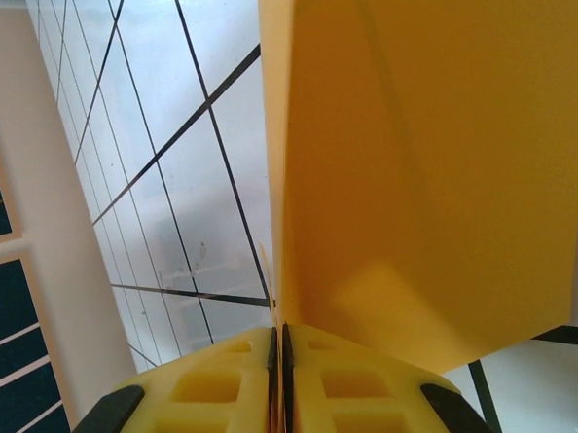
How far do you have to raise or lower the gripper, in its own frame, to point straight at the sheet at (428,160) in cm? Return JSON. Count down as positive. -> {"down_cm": -4.0}
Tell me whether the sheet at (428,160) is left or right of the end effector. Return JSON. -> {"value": "right"}
